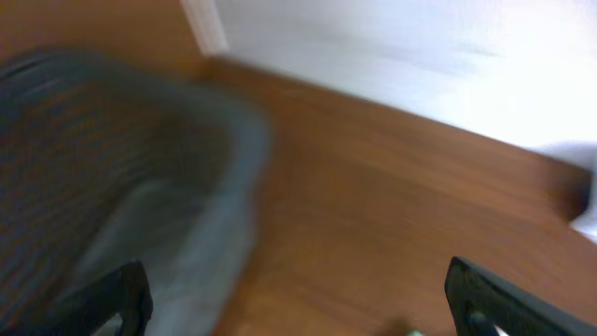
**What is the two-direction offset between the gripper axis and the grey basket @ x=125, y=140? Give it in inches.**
left by 10.3, down by 3.5

